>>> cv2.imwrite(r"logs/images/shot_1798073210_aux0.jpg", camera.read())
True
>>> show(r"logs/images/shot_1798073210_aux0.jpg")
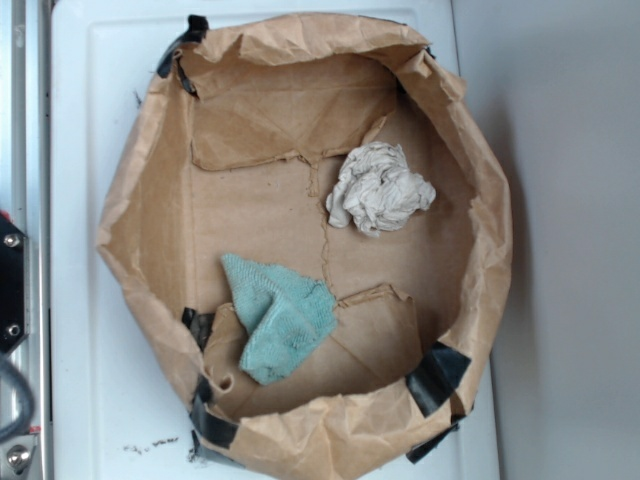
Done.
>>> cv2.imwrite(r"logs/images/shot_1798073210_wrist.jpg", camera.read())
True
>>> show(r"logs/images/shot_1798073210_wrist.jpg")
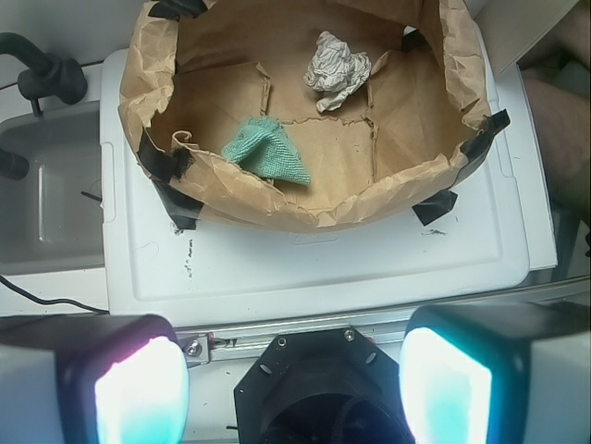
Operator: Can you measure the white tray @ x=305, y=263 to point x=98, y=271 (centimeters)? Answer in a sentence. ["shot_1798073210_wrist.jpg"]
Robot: distance from the white tray @ x=305, y=263 to point x=98, y=271 is roughly 21.4 centimetres
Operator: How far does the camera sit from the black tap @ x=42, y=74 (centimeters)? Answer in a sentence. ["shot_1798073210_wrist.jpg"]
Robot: The distance between the lens and the black tap @ x=42, y=74 is 28.3 centimetres.
